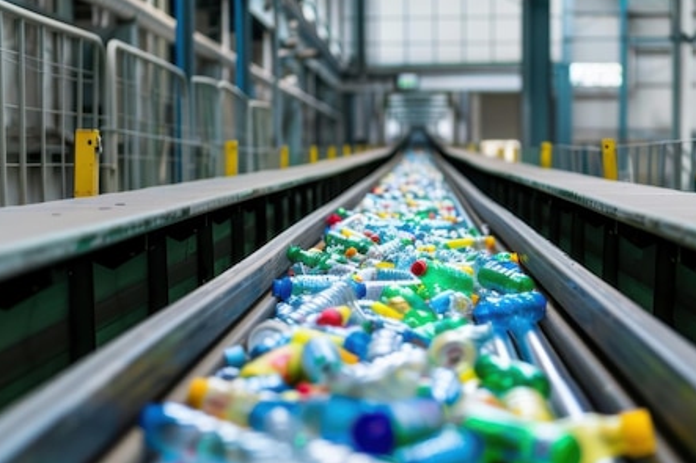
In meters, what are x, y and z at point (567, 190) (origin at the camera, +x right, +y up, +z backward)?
(1.21, 0.22, -5.64)

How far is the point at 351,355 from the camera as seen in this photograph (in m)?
2.67

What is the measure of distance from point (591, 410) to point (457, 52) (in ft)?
123

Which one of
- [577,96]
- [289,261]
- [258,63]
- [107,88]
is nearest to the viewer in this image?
[289,261]

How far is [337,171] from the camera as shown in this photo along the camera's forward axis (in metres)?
12.0

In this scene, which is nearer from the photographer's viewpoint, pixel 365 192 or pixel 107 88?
pixel 107 88

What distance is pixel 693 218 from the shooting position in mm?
3049

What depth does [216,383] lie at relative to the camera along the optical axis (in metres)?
2.26

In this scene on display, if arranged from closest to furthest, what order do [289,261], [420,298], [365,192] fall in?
[420,298] → [289,261] → [365,192]

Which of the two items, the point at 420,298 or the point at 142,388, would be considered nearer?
the point at 142,388

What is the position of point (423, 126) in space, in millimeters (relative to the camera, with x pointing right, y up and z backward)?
(4354, 6076, -59679)

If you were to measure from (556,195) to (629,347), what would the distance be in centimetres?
410

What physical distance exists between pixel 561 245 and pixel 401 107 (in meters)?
47.3

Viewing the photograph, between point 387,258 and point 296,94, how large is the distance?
19.7 meters

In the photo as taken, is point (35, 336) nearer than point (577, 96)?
Yes

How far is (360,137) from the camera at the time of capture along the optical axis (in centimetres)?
4316

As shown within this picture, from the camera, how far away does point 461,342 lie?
252 centimetres

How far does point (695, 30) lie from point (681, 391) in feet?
85.1

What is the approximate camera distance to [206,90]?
35.9ft

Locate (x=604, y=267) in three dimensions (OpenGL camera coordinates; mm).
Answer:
(1237, -174, -4946)

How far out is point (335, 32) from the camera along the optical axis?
3924 cm

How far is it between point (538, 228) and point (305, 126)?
21.7 metres

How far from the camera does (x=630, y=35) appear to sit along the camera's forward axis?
93.3ft
